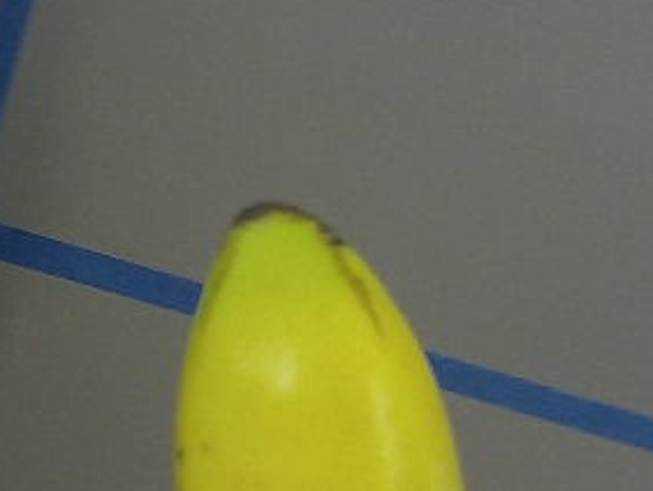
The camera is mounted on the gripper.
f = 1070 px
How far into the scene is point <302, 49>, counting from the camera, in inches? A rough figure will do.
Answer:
13 in
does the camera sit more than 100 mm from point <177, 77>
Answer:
yes
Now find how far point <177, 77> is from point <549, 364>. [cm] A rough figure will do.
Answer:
14 cm
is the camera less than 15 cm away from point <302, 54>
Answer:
no
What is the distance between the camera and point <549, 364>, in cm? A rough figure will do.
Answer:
33 cm
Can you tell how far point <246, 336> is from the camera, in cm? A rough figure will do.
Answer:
14 cm
